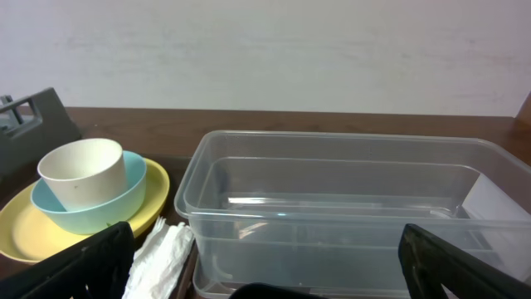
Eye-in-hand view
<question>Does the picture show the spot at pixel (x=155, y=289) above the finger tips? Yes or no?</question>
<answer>No.</answer>
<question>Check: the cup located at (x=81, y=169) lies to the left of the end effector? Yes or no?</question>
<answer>Yes.</answer>
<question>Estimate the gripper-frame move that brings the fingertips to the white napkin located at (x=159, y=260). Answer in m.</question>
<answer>It's 0.097 m to the left, 0.128 m down and 0.112 m forward in the gripper's frame.</answer>
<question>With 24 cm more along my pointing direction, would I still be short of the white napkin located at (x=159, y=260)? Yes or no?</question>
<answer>No.</answer>
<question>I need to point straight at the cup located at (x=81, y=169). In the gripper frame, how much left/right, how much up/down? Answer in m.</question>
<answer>To line the gripper up with the cup located at (x=81, y=169) in its own frame, it should move 0.222 m to the left and 0.087 m down.</answer>
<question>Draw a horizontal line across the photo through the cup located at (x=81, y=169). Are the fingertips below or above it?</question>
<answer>The fingertips appear below the cup located at (x=81, y=169) in the photo.</answer>
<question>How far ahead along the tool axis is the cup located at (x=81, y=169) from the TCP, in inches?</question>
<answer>8.3 in along the approach axis.</answer>
